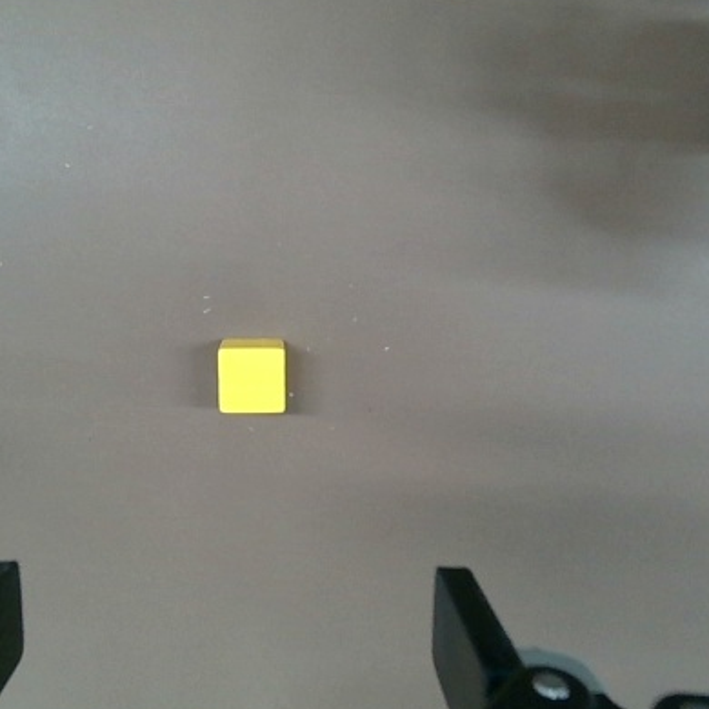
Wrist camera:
The block seen at column 249, row 362: still ahead of the fingertips after they advance 60cm in the direction they face? Reply YES or NO. NO
Does the hand's line of travel pass the block seen at column 249, row 362 at a distance of 2.9cm or less? Reply YES or NO. YES
